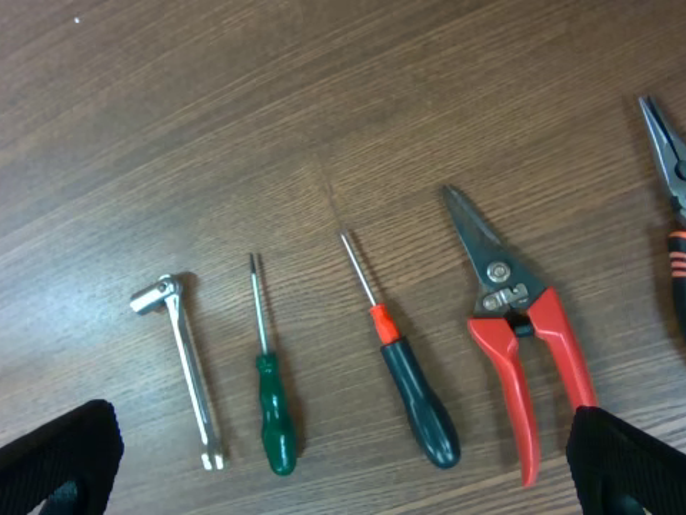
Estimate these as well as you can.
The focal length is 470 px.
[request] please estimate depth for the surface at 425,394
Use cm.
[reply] Depth: 26.2 cm.
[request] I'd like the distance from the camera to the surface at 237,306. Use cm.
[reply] It's about 30.7 cm away.
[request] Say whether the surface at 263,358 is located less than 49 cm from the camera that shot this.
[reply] yes
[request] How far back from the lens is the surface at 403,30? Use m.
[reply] The depth is 0.293 m.
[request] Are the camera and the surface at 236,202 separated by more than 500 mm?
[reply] no
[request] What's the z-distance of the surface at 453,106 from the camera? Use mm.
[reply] 283 mm from the camera.
